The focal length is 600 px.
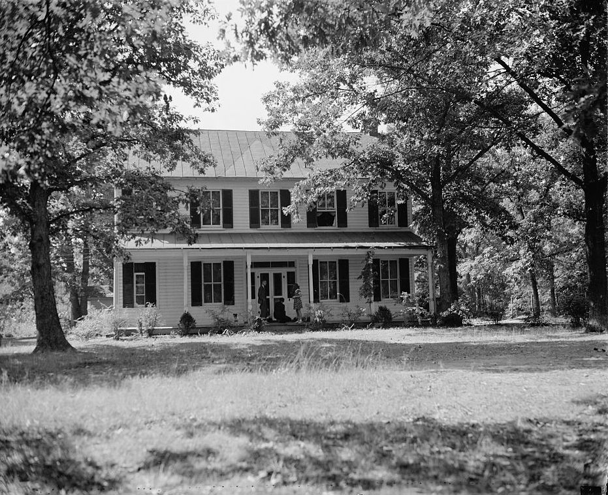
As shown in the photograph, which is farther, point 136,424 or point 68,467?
point 136,424

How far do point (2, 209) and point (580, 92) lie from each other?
1104 centimetres

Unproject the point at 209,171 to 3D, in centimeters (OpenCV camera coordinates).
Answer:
(-360, -291, 2264)

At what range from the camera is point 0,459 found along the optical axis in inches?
133

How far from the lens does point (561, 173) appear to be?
17750 millimetres

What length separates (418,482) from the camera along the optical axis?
370 centimetres

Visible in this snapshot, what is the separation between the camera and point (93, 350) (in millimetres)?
13555

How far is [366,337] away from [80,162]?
28.6 feet

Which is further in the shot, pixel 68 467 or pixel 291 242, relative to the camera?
pixel 291 242

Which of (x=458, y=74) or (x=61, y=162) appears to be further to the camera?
(x=458, y=74)

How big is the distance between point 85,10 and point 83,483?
3.47 meters

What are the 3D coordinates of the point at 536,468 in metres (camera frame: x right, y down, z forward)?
(1.56, 1.49, 4.00)

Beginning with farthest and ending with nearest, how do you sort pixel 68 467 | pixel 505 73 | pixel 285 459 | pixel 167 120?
pixel 505 73
pixel 167 120
pixel 285 459
pixel 68 467

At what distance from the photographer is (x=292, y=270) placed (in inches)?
917

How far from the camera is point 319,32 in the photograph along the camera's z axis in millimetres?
6562

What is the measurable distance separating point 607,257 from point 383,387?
590 inches

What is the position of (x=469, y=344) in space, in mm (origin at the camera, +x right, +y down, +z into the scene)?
(3960, 2307, 14203)

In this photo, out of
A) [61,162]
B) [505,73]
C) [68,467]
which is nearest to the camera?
[68,467]

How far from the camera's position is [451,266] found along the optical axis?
2603 cm

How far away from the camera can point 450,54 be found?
41.9 feet

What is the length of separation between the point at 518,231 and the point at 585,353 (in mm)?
10701

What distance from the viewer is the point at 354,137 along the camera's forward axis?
2020 centimetres

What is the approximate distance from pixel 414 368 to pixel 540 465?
17.3 ft
